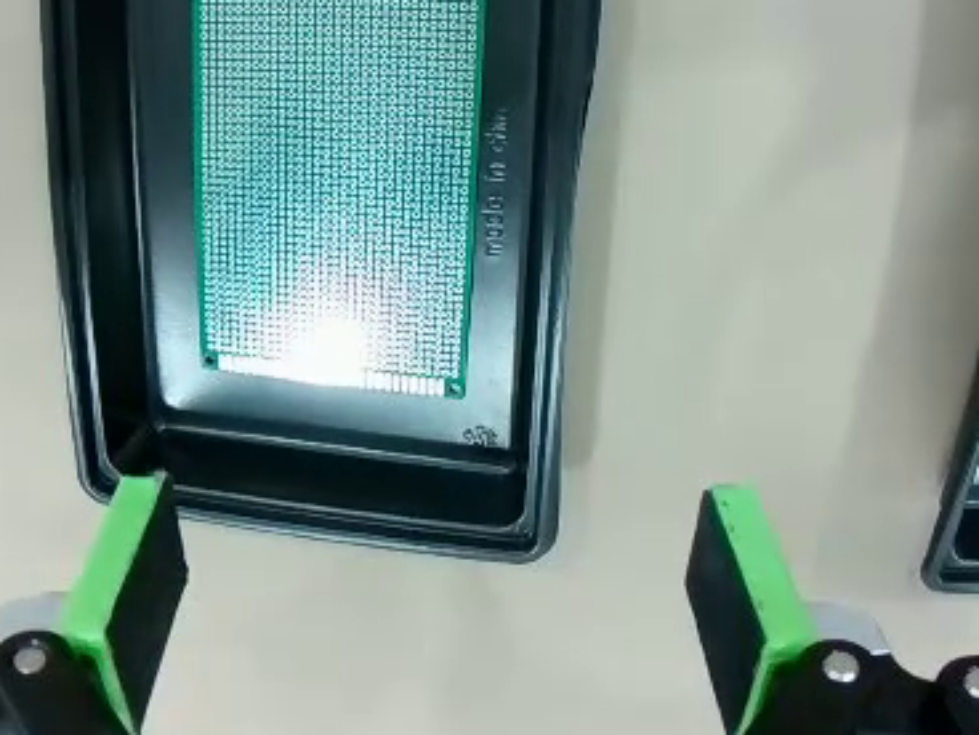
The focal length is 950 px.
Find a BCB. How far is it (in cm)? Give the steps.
Position in the image: (347, 166)
Opposite edges: (195, 174), (474, 181)
Apparent size = √((474 − 195)² + (181 − 174)²) = 279 px
Actual size ≈ 7.9 cm
Distance = focal length × actual size ÷ apparent size = 950 × 7.9 ÷ 279 = 26.9 cm
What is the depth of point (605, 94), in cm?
23.9
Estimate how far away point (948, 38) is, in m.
0.22
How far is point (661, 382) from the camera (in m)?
0.26
